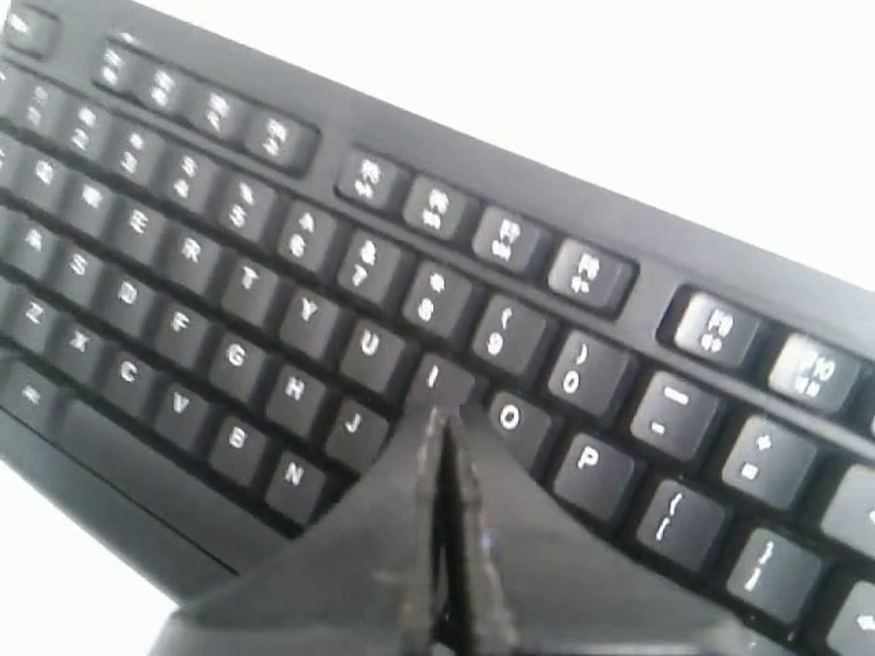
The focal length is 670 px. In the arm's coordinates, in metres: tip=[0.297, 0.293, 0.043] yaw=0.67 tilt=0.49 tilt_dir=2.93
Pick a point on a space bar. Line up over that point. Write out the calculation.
Space bar: at (189, 506)
Going straight down, the gripper lands at: (491, 450)
Error right in the picture ≈ -0.084 m
Error up in the picture ≈ -0.022 m
Picture right, in the arm's axes = (cos(yaw), sin(yaw)) = (cos(0.67), sin(0.67)) = (0.784, 0.621)
Picture up, in the arm's axes = (-sin(yaw), cos(yaw)) = (-0.621, 0.784)
Move = error right × picture right + error up × picture up = -0.084 × (0.784, 0.621) + (-0.022) × (-0.621, 0.784) = (-0.052, -0.069) m
New position = tip + move = (0.297, 0.293) + (-0.052, -0.069) = (0.245, 0.224) m
Distance to move = √((-0.052)² + (-0.069)²) = 0.086 m
Lined up already (within 0.02 m)? 0.086 ≥ 0.02, so no
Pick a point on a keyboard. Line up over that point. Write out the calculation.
Keyboard: at (260, 260)
Going straight down, the gripper lands at: (491, 450)
Error right in the picture ≈ -0.065 m
Error up in the picture ≈ 0.044 m
Picture right, in the arm's axes = (cos(yaw), sin(yaw)) = (cos(0.67), sin(0.67)) = (0.784, 0.621)
Picture up, in the arm's axes = (-sin(yaw), cos(yaw)) = (-0.621, 0.784)
Move = error right × picture right + error up × picture up = -0.065 × (0.784, 0.621) + 0.044 × (-0.621, 0.784) = (-0.078, -0.006) m
New position = tip + move = (0.297, 0.293) + (-0.078, -0.006) = (0.219, 0.287) m
Distance to move = √((-0.078)² + (-0.006)²) = 0.078 m
Lined up already (within 0.02 m)? 0.078 ≥ 0.02, so no
